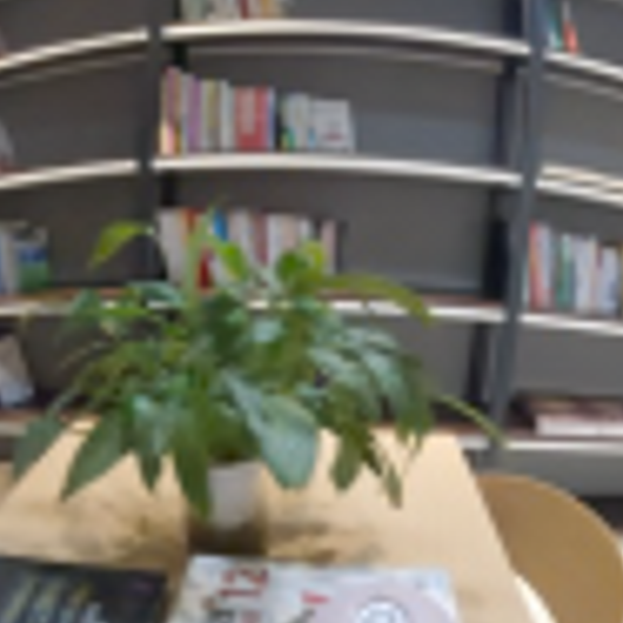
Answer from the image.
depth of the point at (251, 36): 1.765 m
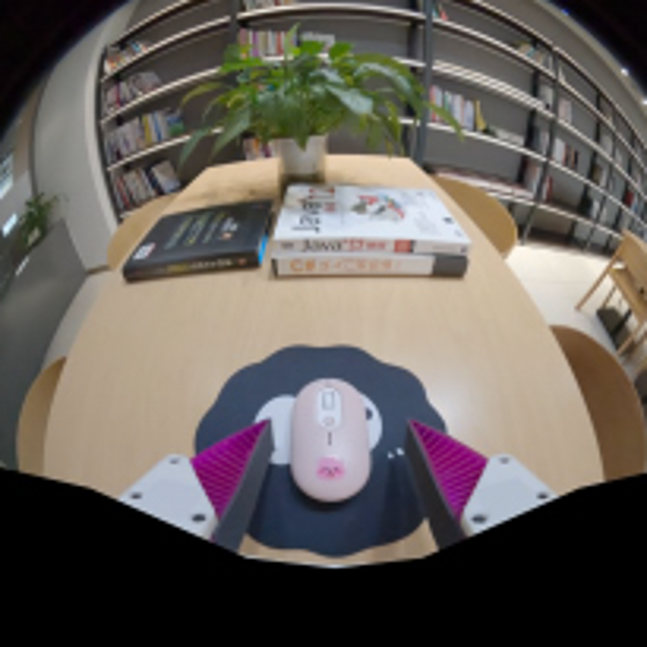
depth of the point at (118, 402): 0.235 m
